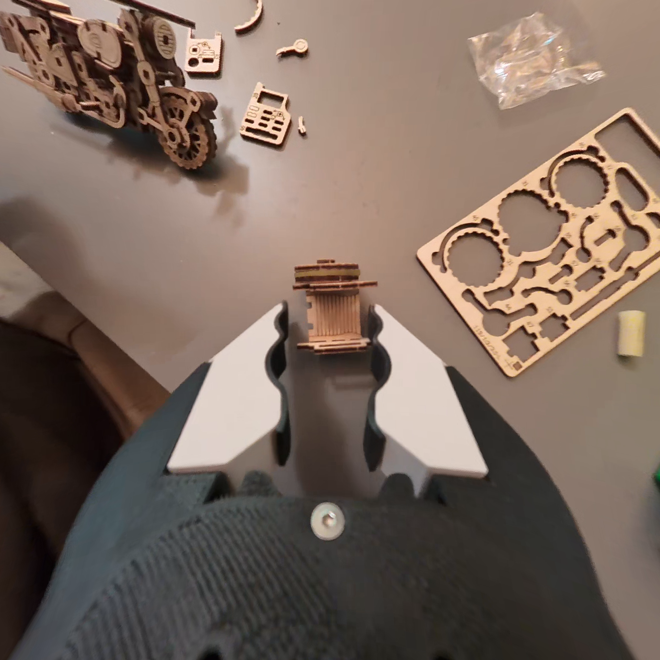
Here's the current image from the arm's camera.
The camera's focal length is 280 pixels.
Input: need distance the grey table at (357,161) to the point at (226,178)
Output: 83 millimetres
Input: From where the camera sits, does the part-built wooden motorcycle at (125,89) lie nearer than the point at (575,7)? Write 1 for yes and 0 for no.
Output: 1
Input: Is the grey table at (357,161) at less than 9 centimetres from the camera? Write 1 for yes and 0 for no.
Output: 0
